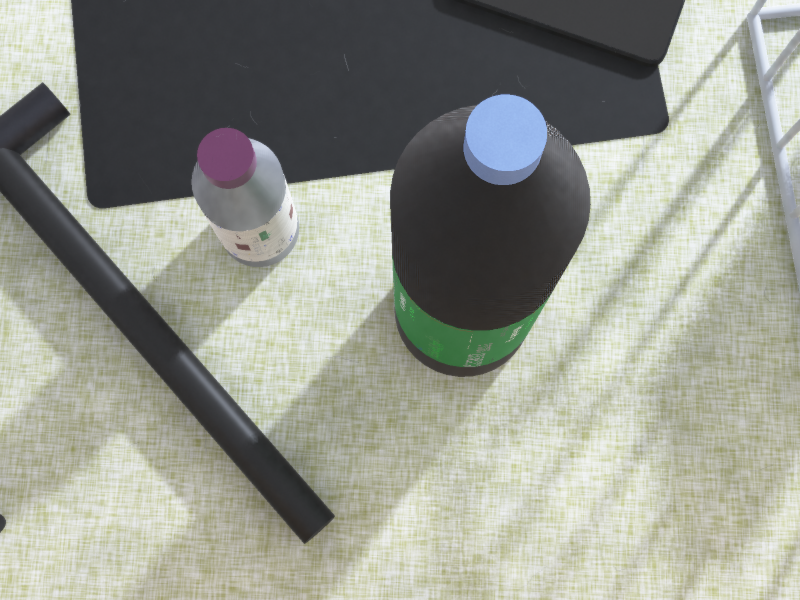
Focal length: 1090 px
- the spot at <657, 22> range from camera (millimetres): 739
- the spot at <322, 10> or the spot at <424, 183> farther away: spot at <322, 10>
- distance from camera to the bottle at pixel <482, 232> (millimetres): 440
